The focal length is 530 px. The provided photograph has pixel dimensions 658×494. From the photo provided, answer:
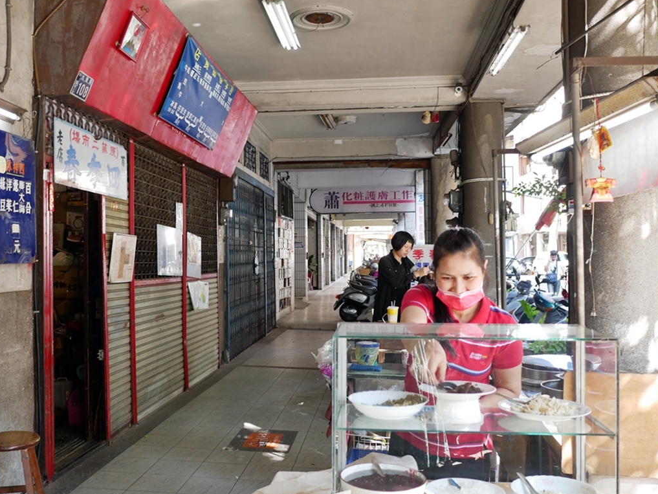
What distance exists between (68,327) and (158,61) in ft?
8.87

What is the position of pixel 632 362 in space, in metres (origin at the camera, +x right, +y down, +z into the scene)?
(1.61, 0.61, 2.86)

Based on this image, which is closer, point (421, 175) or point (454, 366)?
point (454, 366)

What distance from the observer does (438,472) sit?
1.89m

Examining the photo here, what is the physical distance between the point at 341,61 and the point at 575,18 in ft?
12.7

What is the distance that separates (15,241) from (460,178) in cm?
632

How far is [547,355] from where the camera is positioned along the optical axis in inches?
73.7

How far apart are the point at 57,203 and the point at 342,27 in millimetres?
3551

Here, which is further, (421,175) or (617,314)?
(421,175)

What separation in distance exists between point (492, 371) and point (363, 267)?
53.5 ft

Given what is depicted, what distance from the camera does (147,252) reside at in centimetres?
533

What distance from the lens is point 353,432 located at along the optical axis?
1770mm

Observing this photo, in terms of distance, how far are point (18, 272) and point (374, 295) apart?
8264 mm

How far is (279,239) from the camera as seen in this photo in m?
12.4

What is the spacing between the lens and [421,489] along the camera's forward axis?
66.4 inches

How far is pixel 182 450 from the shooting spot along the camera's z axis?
4.41 m

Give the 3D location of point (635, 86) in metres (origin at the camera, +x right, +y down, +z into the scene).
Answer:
(1.25, -0.66, 2.20)

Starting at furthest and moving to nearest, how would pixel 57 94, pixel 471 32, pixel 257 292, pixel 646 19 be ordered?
pixel 257 292 > pixel 471 32 > pixel 57 94 > pixel 646 19

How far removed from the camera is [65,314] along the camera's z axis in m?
5.32

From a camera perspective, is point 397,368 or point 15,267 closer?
point 397,368

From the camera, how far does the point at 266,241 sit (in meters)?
10.6

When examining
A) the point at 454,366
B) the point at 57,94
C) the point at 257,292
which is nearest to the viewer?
the point at 454,366

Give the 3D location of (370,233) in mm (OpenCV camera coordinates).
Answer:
(3719, -1227, 47797)
